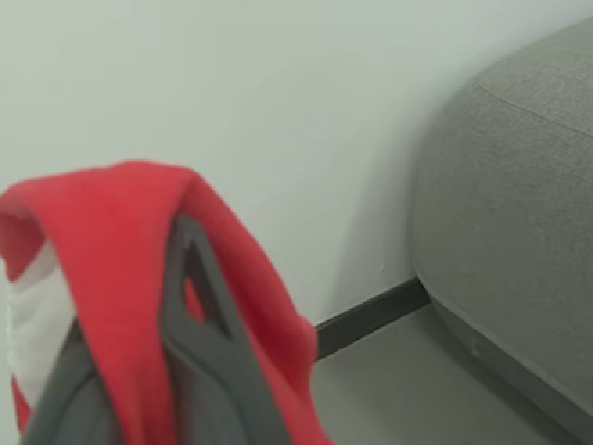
Q1. How far apart, point to point, are the surface at (376, 108) and the surface at (561, 305), in cm?
A1. 23.5 cm

Q2. How distant is the surface at (230, 20) from the surface at (434, 60), in cm?
A2. 23.5 cm

Q3. How far is the surface at (419, 417) located from the surface at (333, 90), in cm?
A3. 34.6 cm

Q4. Which is nearer to us in this shot, the surface at (230, 20) or the surface at (353, 318)?
A4. the surface at (230, 20)

